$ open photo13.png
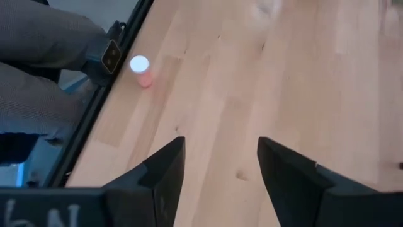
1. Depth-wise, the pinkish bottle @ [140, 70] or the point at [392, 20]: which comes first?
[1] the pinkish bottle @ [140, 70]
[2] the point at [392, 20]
[1] the pinkish bottle @ [140, 70]
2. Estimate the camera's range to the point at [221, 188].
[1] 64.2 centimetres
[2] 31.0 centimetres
[2] 31.0 centimetres
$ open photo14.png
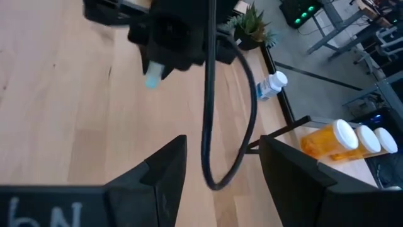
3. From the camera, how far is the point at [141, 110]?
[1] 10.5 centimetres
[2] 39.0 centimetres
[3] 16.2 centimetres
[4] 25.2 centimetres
[2] 39.0 centimetres
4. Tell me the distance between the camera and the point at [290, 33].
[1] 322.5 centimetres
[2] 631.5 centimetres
[1] 322.5 centimetres
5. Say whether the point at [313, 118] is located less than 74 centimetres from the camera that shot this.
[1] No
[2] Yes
[2] Yes
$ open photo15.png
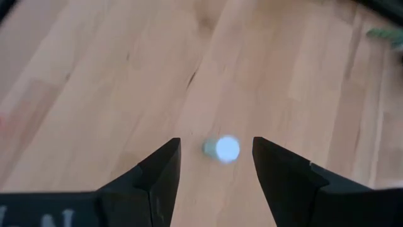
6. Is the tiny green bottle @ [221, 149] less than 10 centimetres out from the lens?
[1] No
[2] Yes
[1] No
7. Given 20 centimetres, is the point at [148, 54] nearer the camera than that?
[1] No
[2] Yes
[1] No
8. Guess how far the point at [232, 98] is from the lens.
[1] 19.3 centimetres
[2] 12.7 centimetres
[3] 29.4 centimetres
[3] 29.4 centimetres
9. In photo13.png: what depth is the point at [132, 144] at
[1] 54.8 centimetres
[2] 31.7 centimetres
[2] 31.7 centimetres
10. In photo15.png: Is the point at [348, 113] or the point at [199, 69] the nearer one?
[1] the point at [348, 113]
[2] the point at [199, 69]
[2] the point at [199, 69]
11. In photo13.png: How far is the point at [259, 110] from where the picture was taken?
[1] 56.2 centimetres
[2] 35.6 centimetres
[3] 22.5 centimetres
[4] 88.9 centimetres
[2] 35.6 centimetres
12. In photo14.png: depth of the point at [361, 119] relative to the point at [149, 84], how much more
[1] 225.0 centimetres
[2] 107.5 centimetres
[1] 225.0 centimetres
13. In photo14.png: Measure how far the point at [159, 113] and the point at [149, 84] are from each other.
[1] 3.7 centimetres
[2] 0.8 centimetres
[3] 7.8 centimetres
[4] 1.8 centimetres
[3] 7.8 centimetres
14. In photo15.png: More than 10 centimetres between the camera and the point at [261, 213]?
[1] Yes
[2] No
[1] Yes
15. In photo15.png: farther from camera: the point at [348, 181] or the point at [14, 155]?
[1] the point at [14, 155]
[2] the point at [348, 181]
[1] the point at [14, 155]
